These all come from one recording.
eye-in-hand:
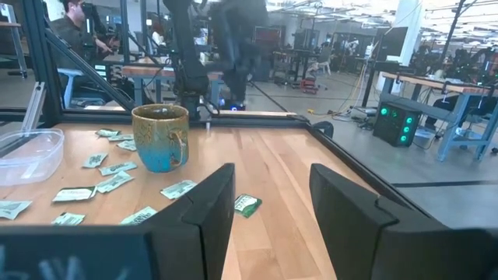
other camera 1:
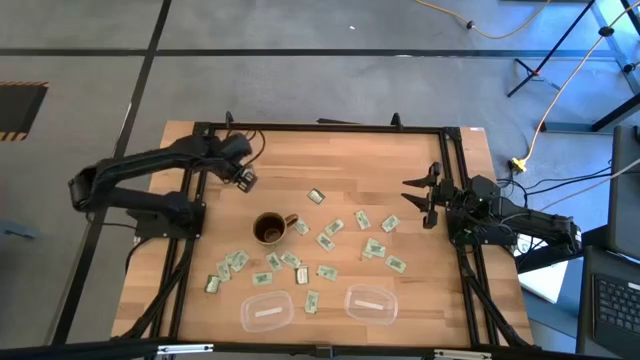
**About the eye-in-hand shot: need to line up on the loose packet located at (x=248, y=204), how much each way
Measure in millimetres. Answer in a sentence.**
Pointing the fingers straight at the loose packet located at (x=248, y=204) calls for a shift of 10 millimetres left and 185 millimetres down.

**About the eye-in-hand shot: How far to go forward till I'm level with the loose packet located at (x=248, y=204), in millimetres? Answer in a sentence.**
Along the tool axis, the loose packet located at (x=248, y=204) sits beyond the tool tip by 249 millimetres.

